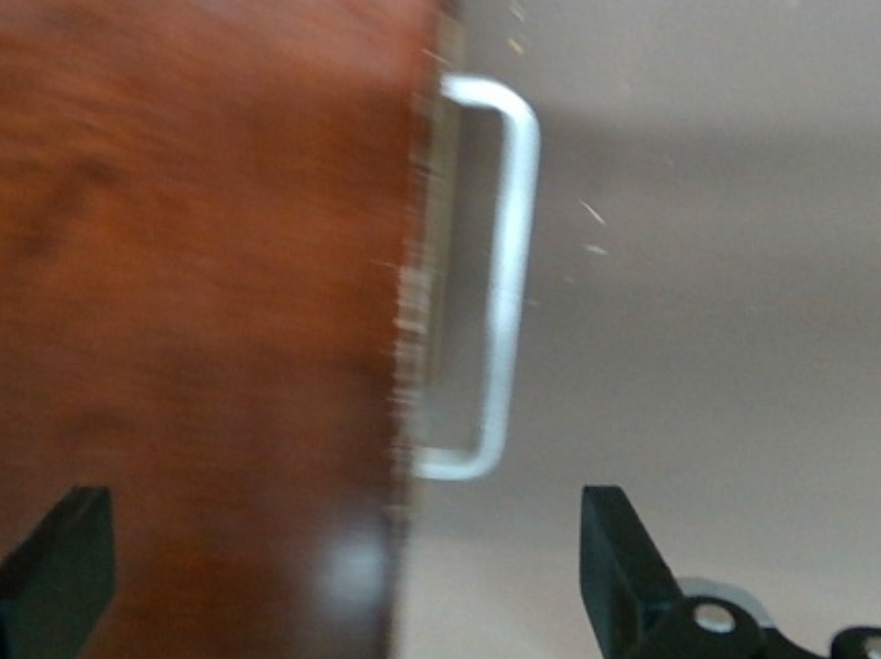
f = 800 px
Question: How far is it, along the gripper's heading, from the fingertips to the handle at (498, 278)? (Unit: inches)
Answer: Approximately 11.9 in.

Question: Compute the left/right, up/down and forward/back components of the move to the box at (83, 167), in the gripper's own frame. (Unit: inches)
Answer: The hand-frame displacement from the fingertips to the box at (83, 167) is 3.4 in to the left, 2.7 in up and 3.3 in forward.

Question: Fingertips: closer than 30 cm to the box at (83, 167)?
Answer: yes

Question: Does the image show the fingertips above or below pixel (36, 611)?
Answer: The fingertips appear above pixel (36, 611) in the image.

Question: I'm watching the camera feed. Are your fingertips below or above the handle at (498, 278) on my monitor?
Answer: The fingertips appear below the handle at (498, 278) in the photo.

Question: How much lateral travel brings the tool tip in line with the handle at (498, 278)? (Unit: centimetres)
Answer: For the handle at (498, 278): 6.8 cm to the right.

